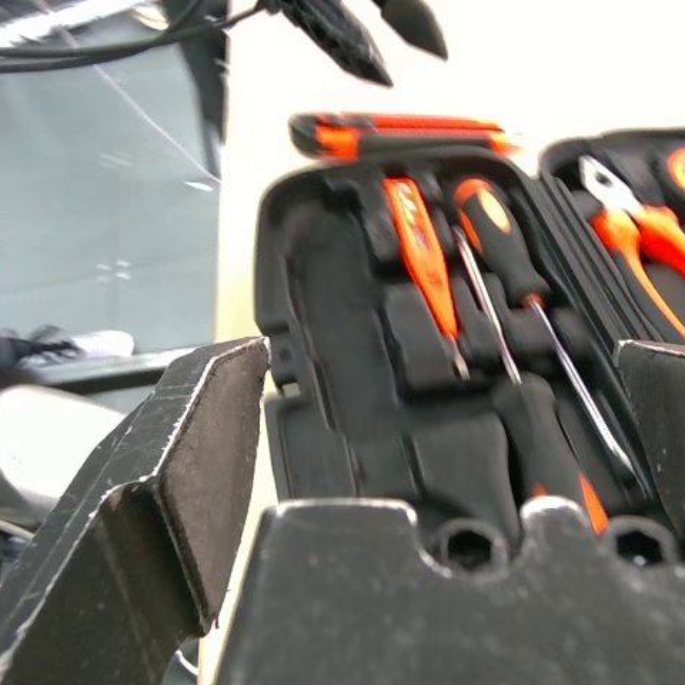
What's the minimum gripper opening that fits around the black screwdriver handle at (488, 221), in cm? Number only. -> 2.2
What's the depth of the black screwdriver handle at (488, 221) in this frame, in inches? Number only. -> 10.9
